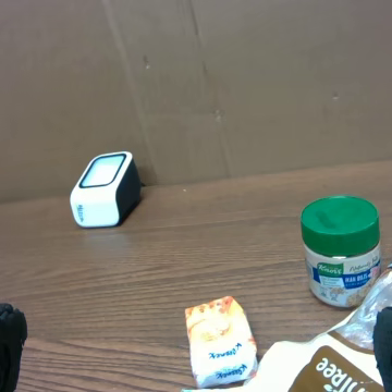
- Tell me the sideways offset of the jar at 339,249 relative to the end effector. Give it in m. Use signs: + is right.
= +0.109
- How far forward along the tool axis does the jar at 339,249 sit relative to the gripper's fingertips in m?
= 0.176
